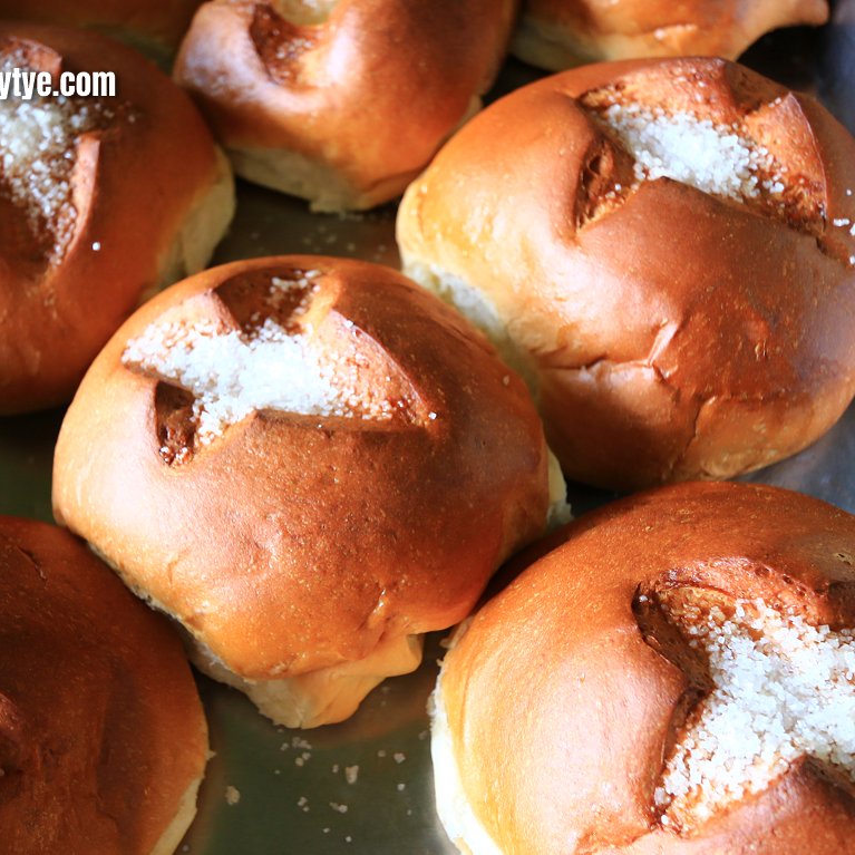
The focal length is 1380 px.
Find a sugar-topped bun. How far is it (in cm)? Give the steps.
Pixel: (302, 472)
Edge pixels: (64, 421), (544, 526)
Span in the image = √((544 − 64)² + (526 − 421)²) = 491 px
Actual span ≈ 9.5 cm
Depth = focal length × actual span / span in the image = 1380 × 9.5 / 491 = 26.7 cm
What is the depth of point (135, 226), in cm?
31.3
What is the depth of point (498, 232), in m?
0.300
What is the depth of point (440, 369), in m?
0.270
